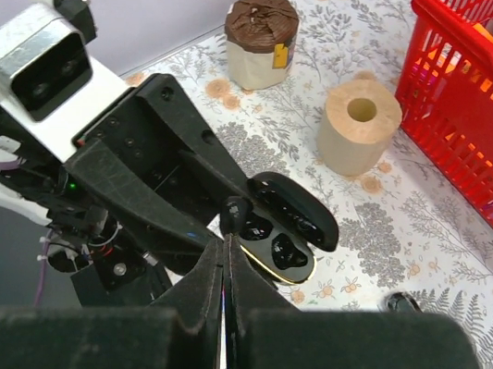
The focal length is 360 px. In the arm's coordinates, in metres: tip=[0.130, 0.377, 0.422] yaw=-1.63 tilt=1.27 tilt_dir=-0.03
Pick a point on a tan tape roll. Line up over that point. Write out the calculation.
Tan tape roll: pixel (362, 118)
Spot straight below the gripper: (258, 321)
Offset right in the picture ≈ 0.161 m
Offset up in the picture ≈ 0.272 m
Picture right, in the arm's axes = (cos(yaw), sin(yaw)) = (cos(-1.63), sin(-1.63)) = (-0.059, -0.998)
Picture up, in the arm's axes = (-sin(yaw), cos(yaw)) = (0.998, -0.059)
Move = offset right × picture right + offset up × picture up = 0.161 × (-0.059, -0.998) + 0.272 × (0.998, -0.059) = (0.262, -0.177) m
Goal = tip + move = (0.130, 0.377) + (0.262, -0.177) = (0.392, 0.200) m
Length of the move = √(0.262² + (-0.177)²) = 0.316 m
Already lined up (within 0.02 m)? 0.316 ≥ 0.02, so no
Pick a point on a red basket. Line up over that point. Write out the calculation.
Red basket: pixel (459, 93)
Spot straight below the gripper: (258, 321)
Offset right in the picture ≈ 0.259 m
Offset up in the picture ≈ 0.251 m
Picture right, in the arm's axes = (cos(yaw), sin(yaw)) = (cos(-1.63), sin(-1.63)) = (-0.059, -0.998)
Picture up, in the arm's axes = (-sin(yaw), cos(yaw)) = (0.998, -0.059)
Move = offset right × picture right + offset up × picture up = 0.259 × (-0.059, -0.998) + 0.251 × (0.998, -0.059) = (0.235, -0.273) m
Goal = tip + move = (0.130, 0.377) + (0.235, -0.273) = (0.365, 0.104) m
Length of the move = √(0.235² + (-0.273)²) = 0.360 m
Already lined up (within 0.02 m)? 0.360 ≥ 0.02, so no
